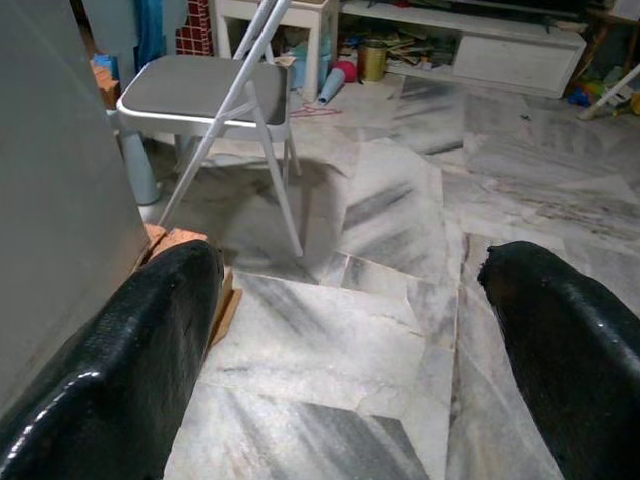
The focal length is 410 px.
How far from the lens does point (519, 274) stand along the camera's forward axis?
8.5 centimetres

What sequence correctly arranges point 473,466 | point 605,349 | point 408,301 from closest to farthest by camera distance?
point 605,349, point 473,466, point 408,301

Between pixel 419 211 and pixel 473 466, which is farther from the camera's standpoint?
pixel 419 211

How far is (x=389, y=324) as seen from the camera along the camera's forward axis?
1.01 m

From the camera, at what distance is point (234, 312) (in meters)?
1.00

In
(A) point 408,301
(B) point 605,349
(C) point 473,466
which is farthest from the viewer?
(A) point 408,301

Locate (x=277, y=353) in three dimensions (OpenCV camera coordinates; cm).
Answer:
(-9.7, 25.6, 93.3)

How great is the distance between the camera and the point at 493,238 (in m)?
1.27

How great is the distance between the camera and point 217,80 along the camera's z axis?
100.9 cm

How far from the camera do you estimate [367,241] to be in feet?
3.99

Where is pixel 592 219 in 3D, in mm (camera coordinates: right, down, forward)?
(918, -70, 1377)

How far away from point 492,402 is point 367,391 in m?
0.27

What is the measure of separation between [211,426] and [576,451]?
2.814 feet

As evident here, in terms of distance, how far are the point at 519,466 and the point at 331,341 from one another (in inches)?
17.64

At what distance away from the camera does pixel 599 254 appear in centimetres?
124.8

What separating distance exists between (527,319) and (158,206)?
4.261ft

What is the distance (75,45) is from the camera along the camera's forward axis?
22.20 inches

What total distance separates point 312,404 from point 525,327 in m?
0.84

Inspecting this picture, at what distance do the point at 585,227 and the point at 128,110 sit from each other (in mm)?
1384

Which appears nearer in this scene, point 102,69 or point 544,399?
point 544,399

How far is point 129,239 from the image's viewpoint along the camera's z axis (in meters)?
0.77

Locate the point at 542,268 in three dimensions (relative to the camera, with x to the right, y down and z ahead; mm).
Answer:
(43, 6, 80)

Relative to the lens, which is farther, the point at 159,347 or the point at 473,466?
the point at 473,466
